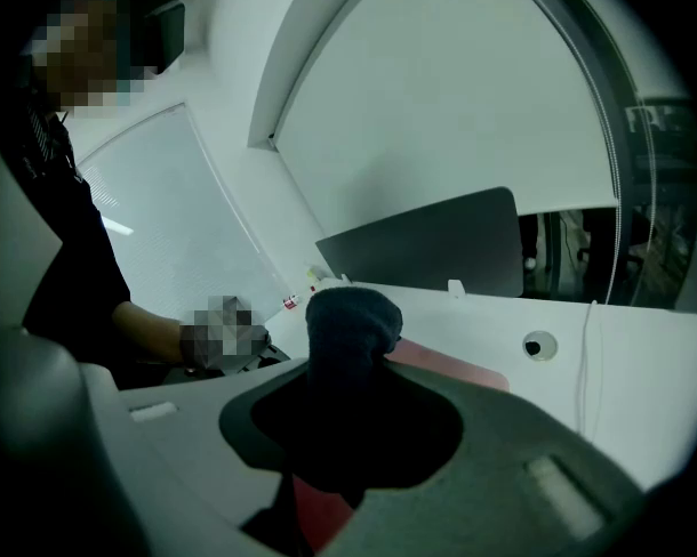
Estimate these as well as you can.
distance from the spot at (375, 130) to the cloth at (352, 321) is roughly 24.6 inches
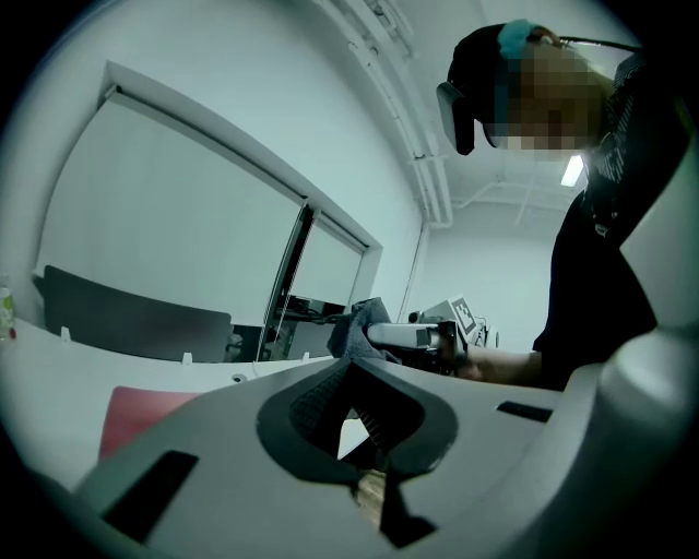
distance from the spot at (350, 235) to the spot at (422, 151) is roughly 45.2 inches
